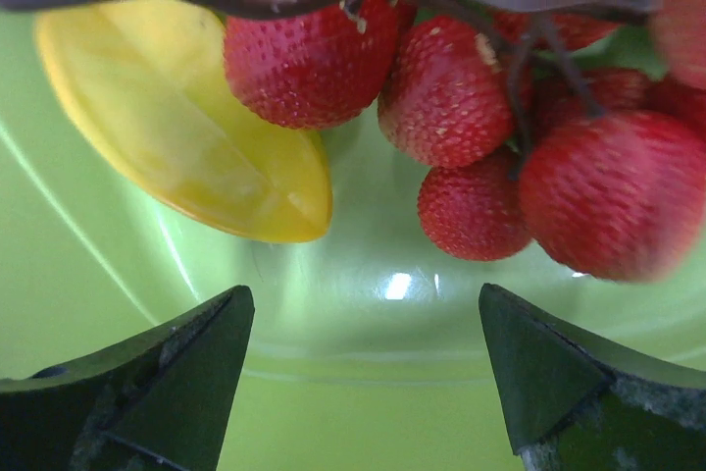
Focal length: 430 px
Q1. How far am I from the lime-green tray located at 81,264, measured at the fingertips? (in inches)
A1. 5

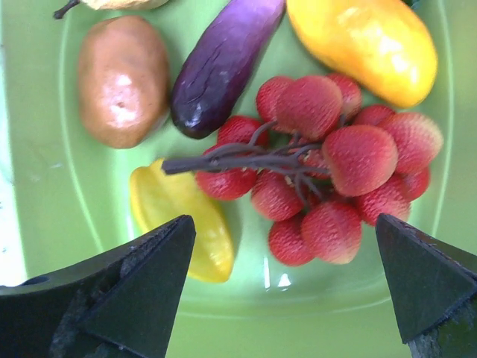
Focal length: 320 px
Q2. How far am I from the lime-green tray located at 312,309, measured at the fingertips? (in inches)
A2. 5

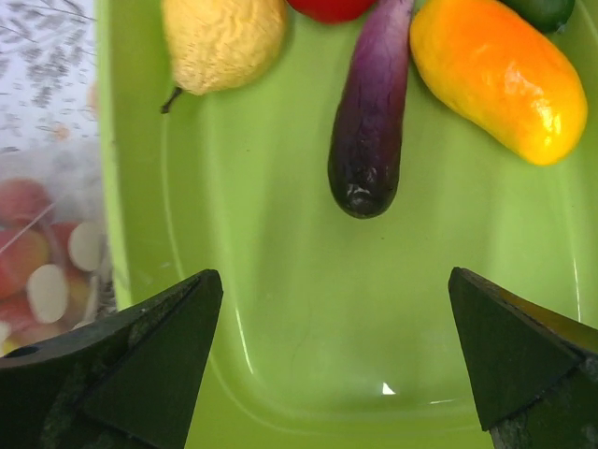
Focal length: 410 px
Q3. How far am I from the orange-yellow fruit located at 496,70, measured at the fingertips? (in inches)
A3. 6

